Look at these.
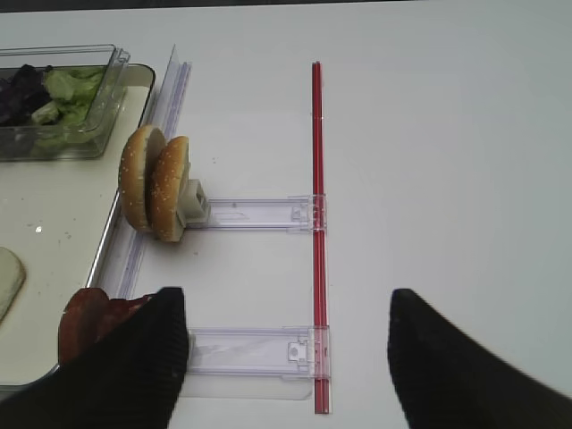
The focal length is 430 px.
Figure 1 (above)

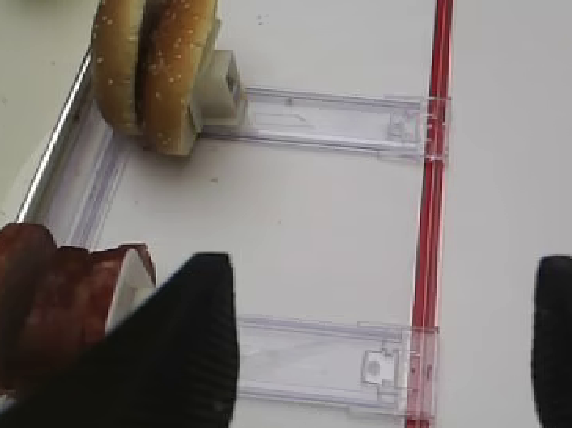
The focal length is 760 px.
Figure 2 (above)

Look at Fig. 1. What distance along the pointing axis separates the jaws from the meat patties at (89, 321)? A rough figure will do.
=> ~145 millimetres
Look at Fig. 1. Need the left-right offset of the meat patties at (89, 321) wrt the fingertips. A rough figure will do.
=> Left 132 millimetres
